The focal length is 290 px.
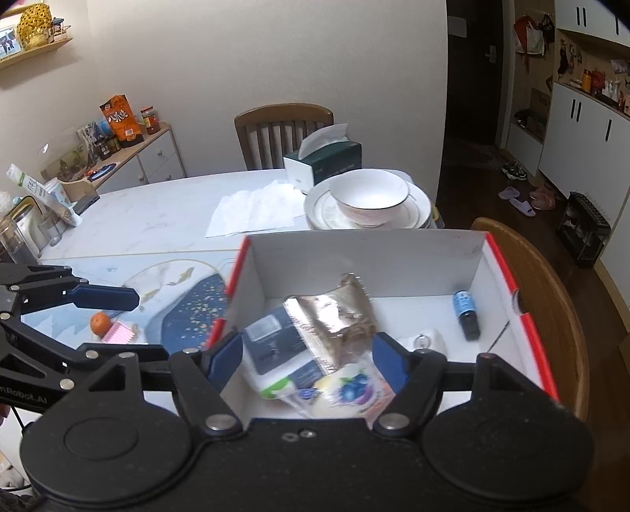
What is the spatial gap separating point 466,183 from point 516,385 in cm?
239.2

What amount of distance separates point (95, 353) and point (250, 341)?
0.544 ft

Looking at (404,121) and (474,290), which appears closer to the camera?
(474,290)

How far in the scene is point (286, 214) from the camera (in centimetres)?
53.9

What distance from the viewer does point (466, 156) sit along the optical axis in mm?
2327

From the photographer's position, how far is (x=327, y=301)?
0.29m

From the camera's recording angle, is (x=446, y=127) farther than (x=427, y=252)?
Yes

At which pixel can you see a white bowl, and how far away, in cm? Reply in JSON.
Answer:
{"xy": [370, 197], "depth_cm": 44.2}

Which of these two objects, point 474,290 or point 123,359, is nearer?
point 123,359

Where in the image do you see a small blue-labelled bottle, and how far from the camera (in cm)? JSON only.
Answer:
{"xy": [467, 314], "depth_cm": 31.4}

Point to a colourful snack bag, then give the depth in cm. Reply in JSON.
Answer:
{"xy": [350, 390], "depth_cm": 24.5}

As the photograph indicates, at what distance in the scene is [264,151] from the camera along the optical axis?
1.30 meters

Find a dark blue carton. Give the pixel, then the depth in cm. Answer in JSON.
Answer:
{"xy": [276, 342], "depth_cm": 28.4}

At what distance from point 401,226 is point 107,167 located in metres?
1.11

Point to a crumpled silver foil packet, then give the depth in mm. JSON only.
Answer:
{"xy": [338, 314], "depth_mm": 281}

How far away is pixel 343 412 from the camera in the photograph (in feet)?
0.77

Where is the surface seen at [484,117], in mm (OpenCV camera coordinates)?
(1787, -1543, 2287)

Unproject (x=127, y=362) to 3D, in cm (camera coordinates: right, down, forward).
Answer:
(-5.6, 2.9, 7.5)

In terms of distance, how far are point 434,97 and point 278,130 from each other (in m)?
0.72

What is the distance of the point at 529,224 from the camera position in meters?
1.60

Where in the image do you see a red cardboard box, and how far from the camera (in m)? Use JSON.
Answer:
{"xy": [362, 260], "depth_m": 0.336}

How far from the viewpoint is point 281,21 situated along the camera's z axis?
87.2 centimetres

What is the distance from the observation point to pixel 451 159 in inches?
90.29
